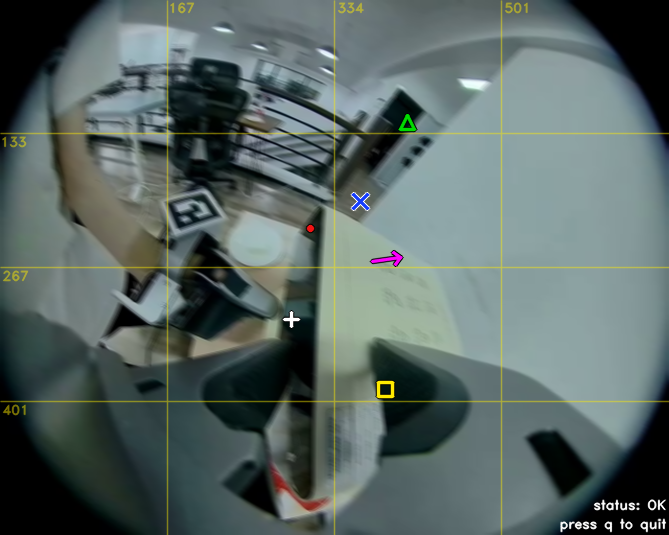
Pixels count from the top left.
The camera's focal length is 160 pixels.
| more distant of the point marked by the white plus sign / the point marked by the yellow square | The point marked by the white plus sign. |
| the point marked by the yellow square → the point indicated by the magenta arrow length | 114 millimetres. |
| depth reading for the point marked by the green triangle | 3012 millimetres. |
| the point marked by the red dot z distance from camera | 139 millimetres. |
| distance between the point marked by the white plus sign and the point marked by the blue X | 2943 millimetres. |
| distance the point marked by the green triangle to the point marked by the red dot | 4940 millimetres. |
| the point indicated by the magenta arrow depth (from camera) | 148 millimetres. |
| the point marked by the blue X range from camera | 2762 millimetres. |
